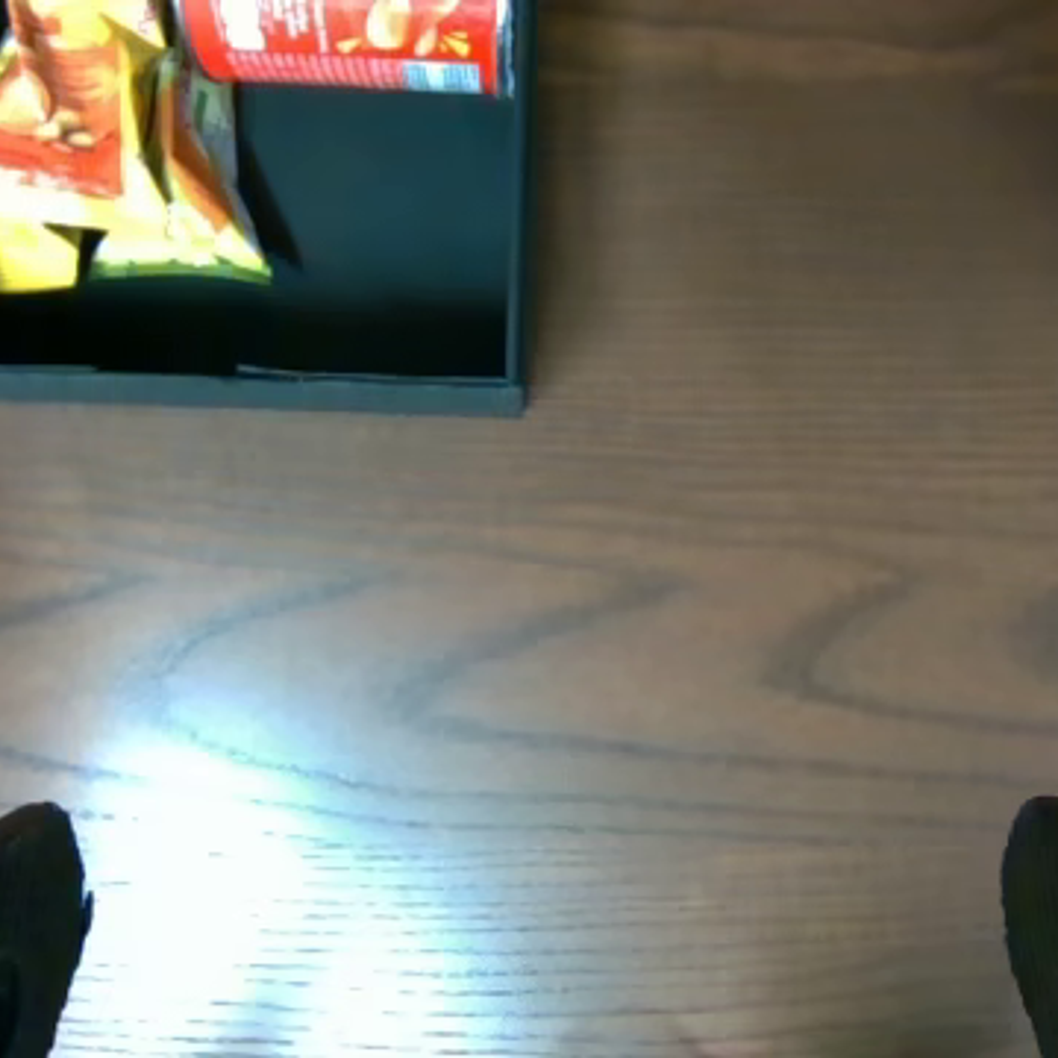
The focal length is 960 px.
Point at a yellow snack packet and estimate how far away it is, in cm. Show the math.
Pixel: (201, 245)
Endpoints: (180, 273), (184, 55)
Apparent size = sqrt((184 - 180)**2 + (273 - 55)**2) = 218 px
True size ~ 7.0 cm
Depth = focal length * true size / apparent size = 960 * 7.0 / 218 = 30.8 cm
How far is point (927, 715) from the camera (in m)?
0.347
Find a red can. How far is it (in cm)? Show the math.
Pixel: (462, 48)
Endpoints: (192, 48), (509, 48)
Apparent size = 509 - 192 = 317 px
True size ~ 9.8 cm
Depth = focal length * true size / apparent size = 960 * 9.8 / 317 = 29.7 cm
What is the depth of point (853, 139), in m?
0.343
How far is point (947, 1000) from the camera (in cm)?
34.8
